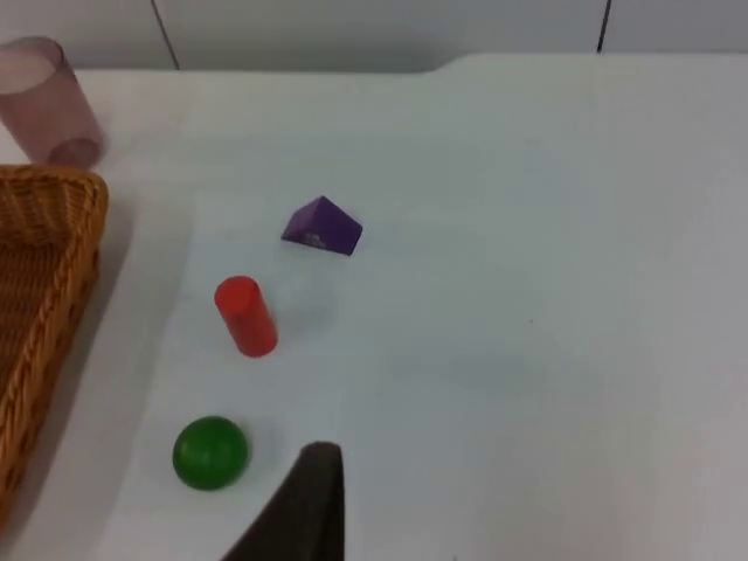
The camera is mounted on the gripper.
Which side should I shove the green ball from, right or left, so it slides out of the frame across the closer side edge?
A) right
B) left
A
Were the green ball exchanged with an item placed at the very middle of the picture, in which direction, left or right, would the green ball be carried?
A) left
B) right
B
